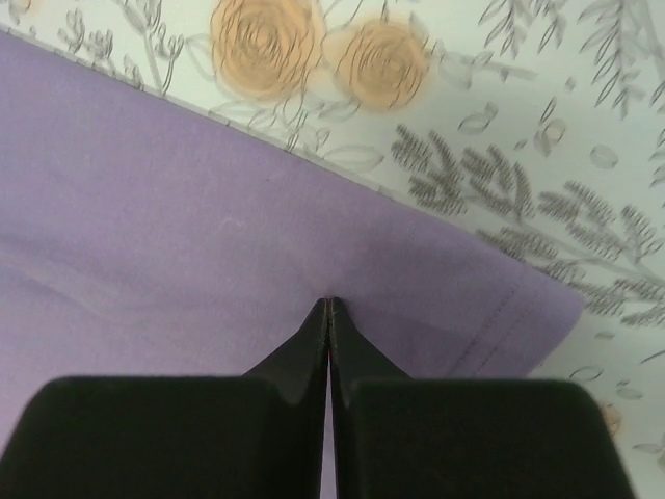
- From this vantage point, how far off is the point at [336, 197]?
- Close to 14.3 centimetres.
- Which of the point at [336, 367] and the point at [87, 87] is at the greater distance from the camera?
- My answer is the point at [87, 87].
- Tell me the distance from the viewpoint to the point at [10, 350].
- Maybe 19.2 centimetres.
